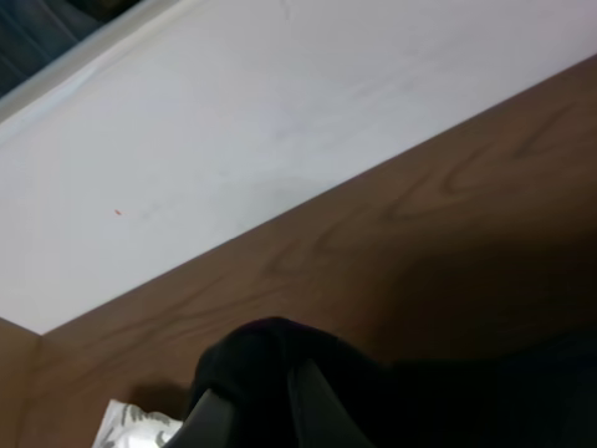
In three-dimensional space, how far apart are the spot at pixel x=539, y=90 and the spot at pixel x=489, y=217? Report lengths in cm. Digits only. 24.0
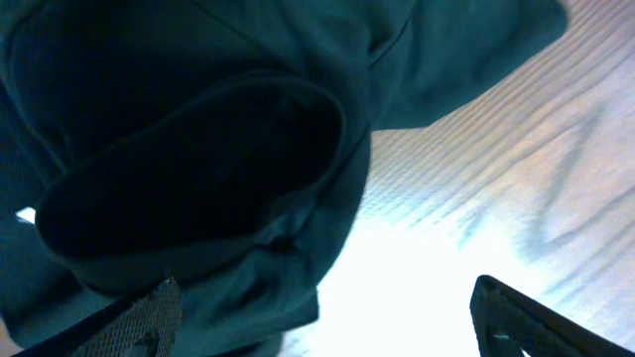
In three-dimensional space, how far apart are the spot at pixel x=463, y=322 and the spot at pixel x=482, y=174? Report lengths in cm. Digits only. 10.4
